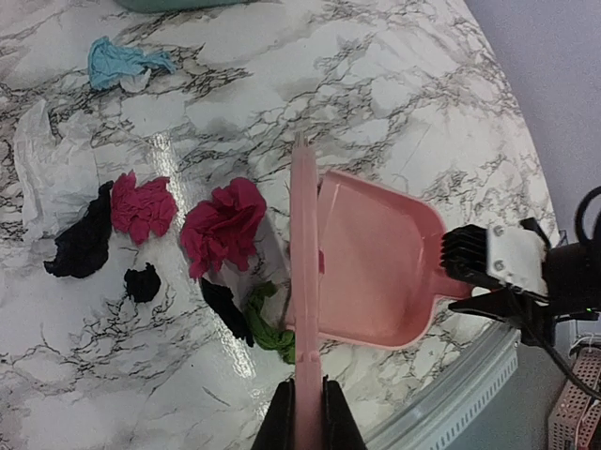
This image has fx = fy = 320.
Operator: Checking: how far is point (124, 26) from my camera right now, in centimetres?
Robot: 22.7 centimetres.
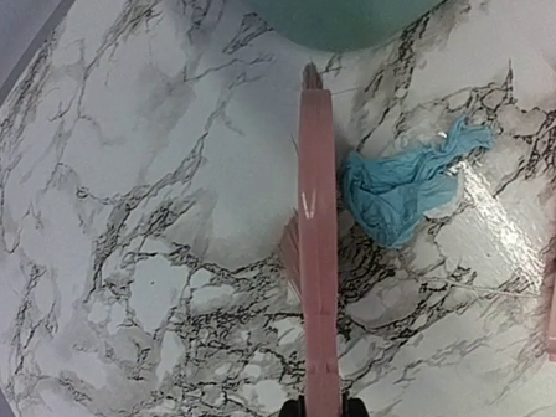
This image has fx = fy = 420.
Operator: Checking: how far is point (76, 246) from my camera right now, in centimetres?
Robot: 29.1 centimetres.
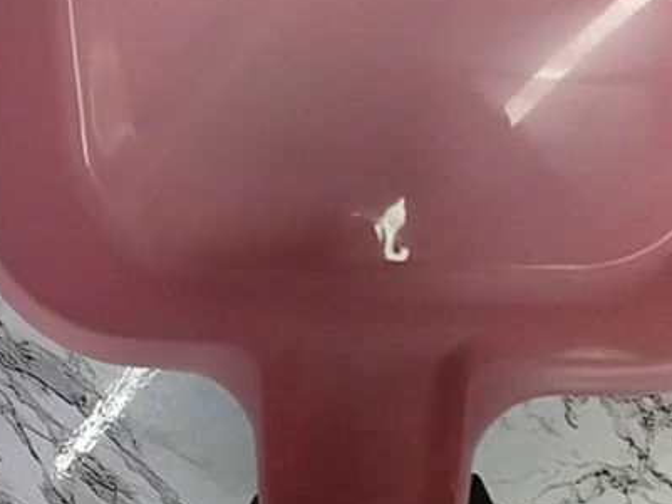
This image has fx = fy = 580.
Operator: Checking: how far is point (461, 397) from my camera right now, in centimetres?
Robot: 6.6 centimetres.
